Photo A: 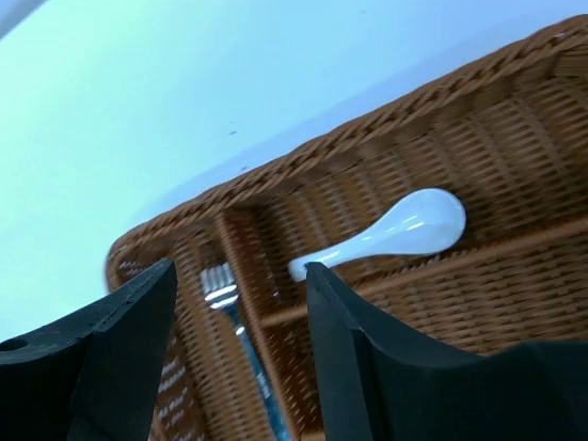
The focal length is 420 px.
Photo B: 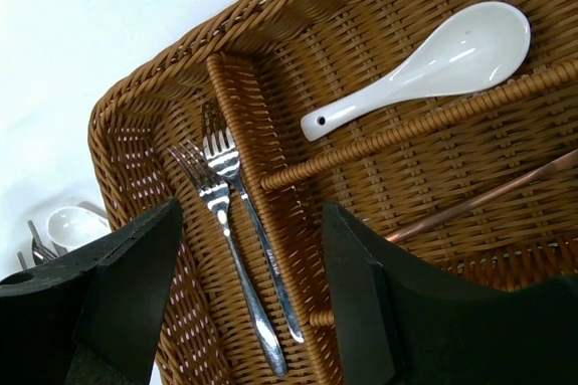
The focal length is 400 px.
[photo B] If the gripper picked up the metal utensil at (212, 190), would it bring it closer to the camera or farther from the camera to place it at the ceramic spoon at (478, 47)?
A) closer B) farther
A) closer
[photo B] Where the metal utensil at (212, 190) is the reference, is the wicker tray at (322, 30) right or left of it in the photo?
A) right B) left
A) right
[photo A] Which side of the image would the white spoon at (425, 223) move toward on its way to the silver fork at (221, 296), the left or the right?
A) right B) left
B) left
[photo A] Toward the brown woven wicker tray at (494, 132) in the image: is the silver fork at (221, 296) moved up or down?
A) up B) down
A) up
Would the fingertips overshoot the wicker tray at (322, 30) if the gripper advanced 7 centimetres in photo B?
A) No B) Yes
A) No
